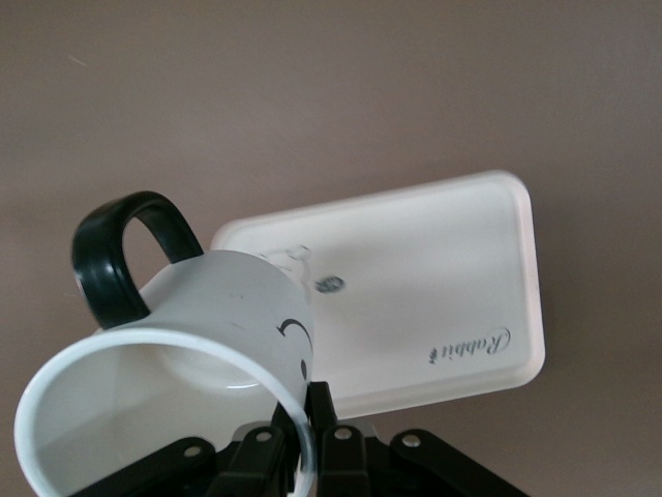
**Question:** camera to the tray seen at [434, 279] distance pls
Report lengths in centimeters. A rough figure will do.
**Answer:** 40

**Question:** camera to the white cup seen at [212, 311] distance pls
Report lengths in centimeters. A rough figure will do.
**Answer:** 13

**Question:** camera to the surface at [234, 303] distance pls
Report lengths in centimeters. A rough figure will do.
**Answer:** 13

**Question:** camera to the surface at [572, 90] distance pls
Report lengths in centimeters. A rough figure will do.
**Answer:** 37

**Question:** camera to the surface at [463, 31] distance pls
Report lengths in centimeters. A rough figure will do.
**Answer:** 36

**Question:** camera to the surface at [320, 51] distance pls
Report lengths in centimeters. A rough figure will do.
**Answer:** 36

